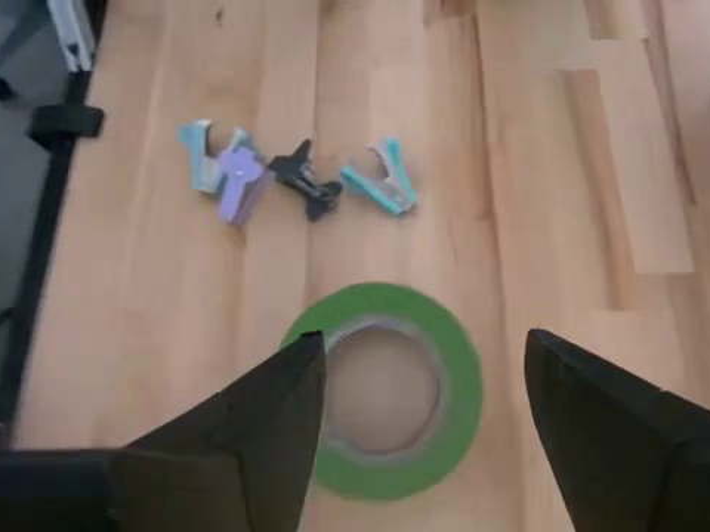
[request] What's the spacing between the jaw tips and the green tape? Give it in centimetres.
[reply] I'd put it at 17 cm.
